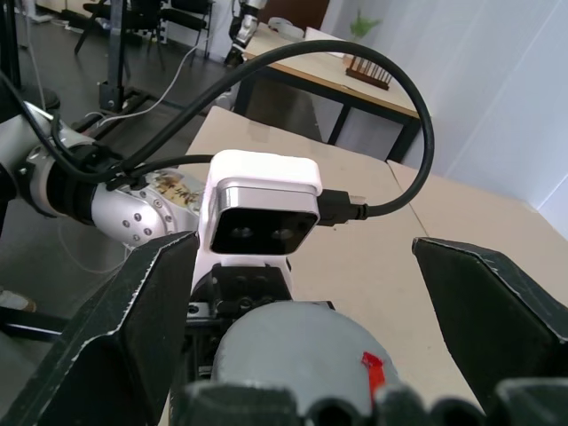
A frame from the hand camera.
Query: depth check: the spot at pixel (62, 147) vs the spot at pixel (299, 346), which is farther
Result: the spot at pixel (62, 147)
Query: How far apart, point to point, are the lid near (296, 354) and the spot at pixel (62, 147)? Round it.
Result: approx. 9 inches
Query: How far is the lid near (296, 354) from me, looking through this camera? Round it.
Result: approx. 4 inches
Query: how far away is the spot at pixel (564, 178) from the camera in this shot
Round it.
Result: approx. 30 inches
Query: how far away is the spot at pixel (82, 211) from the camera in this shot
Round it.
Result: approx. 10 inches
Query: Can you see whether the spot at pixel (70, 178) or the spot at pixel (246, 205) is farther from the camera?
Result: the spot at pixel (70, 178)
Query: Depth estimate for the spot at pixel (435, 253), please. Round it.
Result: approx. 4 inches
